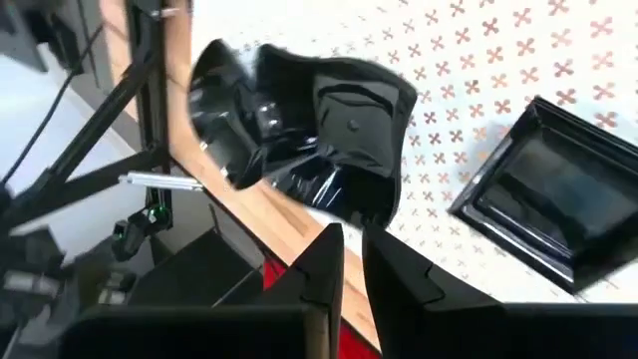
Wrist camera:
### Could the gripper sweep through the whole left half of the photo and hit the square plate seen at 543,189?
No

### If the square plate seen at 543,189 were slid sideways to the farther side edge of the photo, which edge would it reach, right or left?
Left

